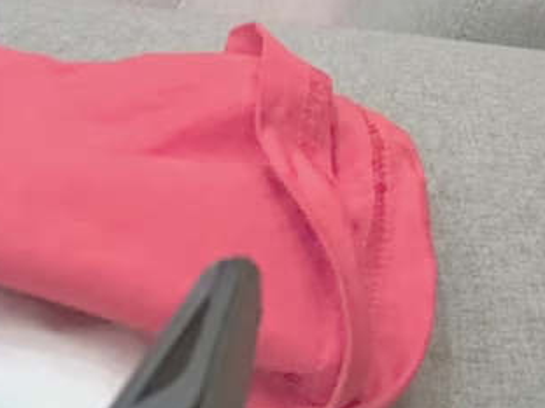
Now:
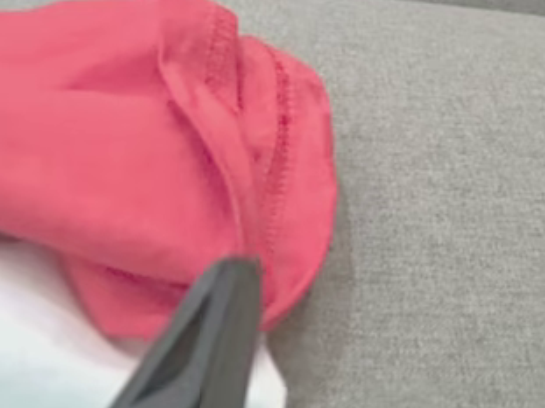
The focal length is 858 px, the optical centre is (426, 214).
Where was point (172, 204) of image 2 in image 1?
[276, 287]
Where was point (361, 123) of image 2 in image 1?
[448, 182]
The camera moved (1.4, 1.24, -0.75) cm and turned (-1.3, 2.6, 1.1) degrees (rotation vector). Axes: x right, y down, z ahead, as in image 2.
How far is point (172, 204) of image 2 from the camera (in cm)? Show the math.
In image 1: (276, 287)
Lens distortion: small
Without the rotation = (276, 287) rotated by (1.3, -2.6, -1.1) degrees = (237, 271)
Parallax in y = 271 - 204 = 67 px
Pixels from centre = 271 - 214 = 57 px
Depth = (focal length * move down - pixels from centre * move ahead) / parallax = (858 * 1.24 - 57 * (-0.75)) / 67 = (1063.92 - (-42.75)) / 67 = 1106.67 / 67 = 16.5 cm
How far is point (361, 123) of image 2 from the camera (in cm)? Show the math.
In image 1: (448, 182)
Lens distortion: small
Without the rotation = (448, 182) rotated by (1.3, -2.6, -1.1) degrees = (408, 162)
Parallax in x = 408 - 361 = 47 px
Pixels from centre = 408 - 426 = -18 px
Depth = (focal length * move right - pixels from centre * move ahead) / parallax = (858 * 1.4 - (-18) * (-0.75)) / 47 = (1201.2 - 13.5) / 47 = 1187.7 / 47 = 25.3 cm
